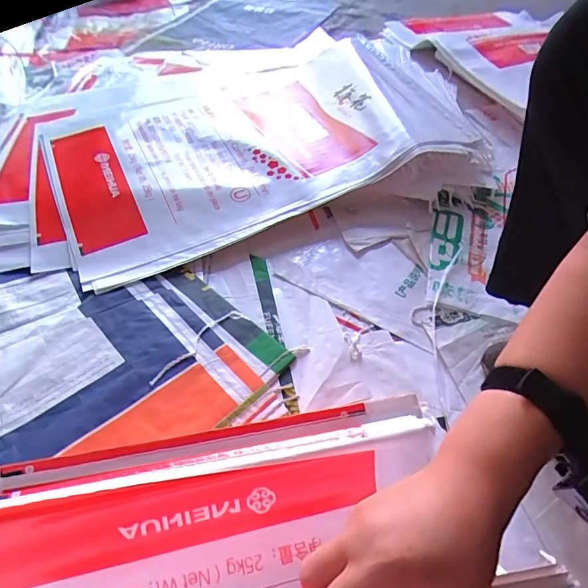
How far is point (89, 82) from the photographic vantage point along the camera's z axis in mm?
1268

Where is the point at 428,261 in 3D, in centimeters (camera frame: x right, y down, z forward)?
(24.5, -6.0, 79.1)

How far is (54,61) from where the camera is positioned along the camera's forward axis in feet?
4.324

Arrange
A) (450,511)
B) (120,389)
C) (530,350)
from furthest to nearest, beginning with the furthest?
1. (120,389)
2. (530,350)
3. (450,511)

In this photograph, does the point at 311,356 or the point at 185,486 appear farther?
the point at 311,356

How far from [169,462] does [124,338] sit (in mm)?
262

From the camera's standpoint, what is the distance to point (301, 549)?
0.450 m

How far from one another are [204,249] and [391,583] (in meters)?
0.615

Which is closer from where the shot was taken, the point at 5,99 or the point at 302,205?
the point at 302,205

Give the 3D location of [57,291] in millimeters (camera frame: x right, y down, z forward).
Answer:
(-392, -5, 721)

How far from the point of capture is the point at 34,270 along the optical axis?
2.452 ft

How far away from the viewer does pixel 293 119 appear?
1023 mm

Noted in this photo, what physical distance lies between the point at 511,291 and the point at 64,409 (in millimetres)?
595

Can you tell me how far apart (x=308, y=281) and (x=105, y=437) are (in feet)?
1.284

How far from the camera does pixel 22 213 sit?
798 mm

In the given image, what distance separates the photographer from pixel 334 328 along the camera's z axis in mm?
679

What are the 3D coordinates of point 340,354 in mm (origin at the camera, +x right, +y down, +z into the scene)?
(70, 90, 645)

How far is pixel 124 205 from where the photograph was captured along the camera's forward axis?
83.3 centimetres

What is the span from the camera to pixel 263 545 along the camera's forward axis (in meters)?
0.445

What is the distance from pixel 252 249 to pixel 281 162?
218 mm

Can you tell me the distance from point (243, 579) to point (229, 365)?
0.270 metres

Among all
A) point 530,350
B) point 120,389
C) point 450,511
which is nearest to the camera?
point 450,511

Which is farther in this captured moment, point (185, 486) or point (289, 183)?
point (289, 183)
